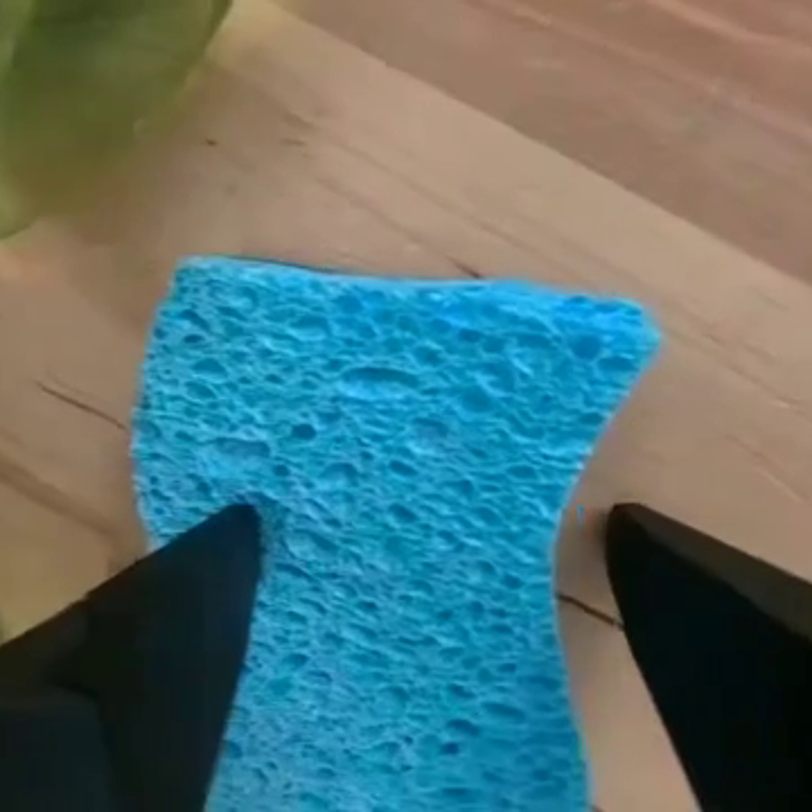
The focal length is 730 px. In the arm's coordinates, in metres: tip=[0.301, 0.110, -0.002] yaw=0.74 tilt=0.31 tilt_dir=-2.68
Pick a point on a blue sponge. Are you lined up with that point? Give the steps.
Blue sponge: pixel (362, 497)
Where the gripper would land: (443, 530)
Gap right in the picture ≈ -0.013 m
Gap up in the picture ≈ 0.005 m
Picture right, in the arm's axes = (cos(yaw), sin(yaw)) = (cos(0.74), sin(0.74)) = (0.738, 0.674)
Picture up, in the arm's axes = (-sin(yaw), cos(yaw)) = (-0.674, 0.738)
Move = gap right × picture right + gap up × picture up = -0.013 × (0.738, 0.674) + 0.005 × (-0.674, 0.738) = (-0.013, -0.005) m
Target = tip + move = (0.301, 0.110) + (-0.013, -0.005) = (0.288, 0.105) m
Length of the move = √((-0.013)² + (-0.005)²) = 0.014 m
Lined up (within 0.02 m)? 0.014 < 0.02, so yes
